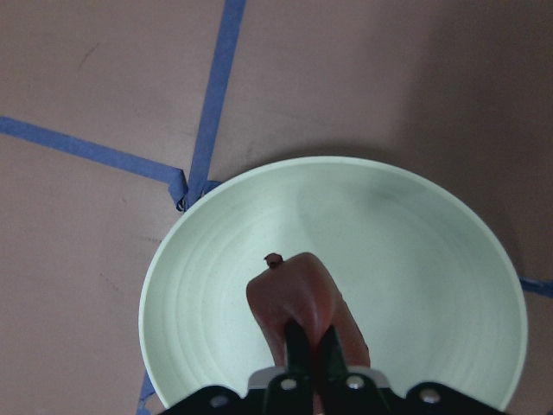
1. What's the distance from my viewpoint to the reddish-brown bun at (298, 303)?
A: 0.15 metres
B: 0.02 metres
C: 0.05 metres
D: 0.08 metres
A
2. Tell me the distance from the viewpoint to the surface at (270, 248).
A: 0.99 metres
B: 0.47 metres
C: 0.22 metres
C
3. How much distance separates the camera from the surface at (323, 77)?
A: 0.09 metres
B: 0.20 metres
B
